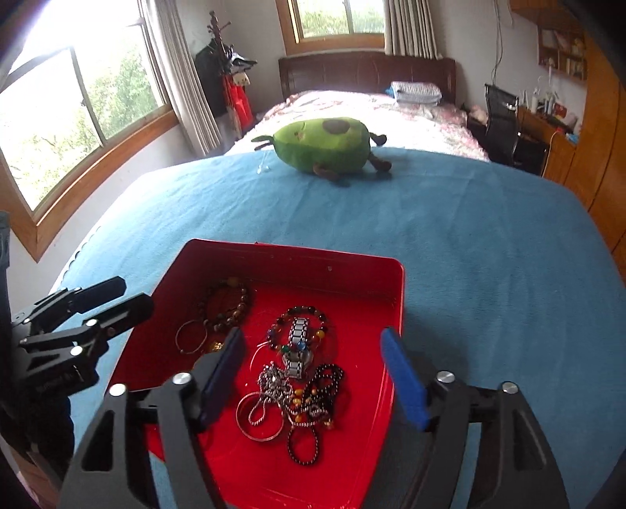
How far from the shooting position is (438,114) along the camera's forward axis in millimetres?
1500

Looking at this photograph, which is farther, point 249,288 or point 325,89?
point 325,89

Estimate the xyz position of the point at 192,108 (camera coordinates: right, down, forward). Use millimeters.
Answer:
(-931, -1240, 1412)

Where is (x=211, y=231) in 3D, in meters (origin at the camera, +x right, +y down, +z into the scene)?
(-0.166, -0.060, 0.375)

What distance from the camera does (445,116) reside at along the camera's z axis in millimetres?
1477

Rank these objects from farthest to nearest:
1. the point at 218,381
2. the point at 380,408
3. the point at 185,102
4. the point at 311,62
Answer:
the point at 311,62 > the point at 185,102 > the point at 380,408 > the point at 218,381

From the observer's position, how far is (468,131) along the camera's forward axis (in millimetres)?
1323

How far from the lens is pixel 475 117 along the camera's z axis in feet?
5.290

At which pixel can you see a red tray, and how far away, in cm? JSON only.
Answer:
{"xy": [297, 259], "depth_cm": 24.3}

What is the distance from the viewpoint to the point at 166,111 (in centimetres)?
136.6

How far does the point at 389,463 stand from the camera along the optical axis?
0.148 m

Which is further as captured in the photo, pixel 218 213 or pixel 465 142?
pixel 465 142

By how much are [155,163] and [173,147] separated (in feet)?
0.749

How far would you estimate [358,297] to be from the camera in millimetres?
257

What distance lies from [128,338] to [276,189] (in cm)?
34.0

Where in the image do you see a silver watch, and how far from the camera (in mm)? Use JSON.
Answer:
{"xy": [297, 347], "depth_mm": 219}

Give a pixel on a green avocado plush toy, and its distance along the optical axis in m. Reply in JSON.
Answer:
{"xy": [325, 145], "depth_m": 0.373}

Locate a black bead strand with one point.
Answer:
(303, 446)

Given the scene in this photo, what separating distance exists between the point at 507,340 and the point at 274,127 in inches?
75.31

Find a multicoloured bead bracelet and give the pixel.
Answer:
[303, 313]

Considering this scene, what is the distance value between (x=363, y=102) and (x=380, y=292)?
2.062 m

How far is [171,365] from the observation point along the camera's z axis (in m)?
0.234
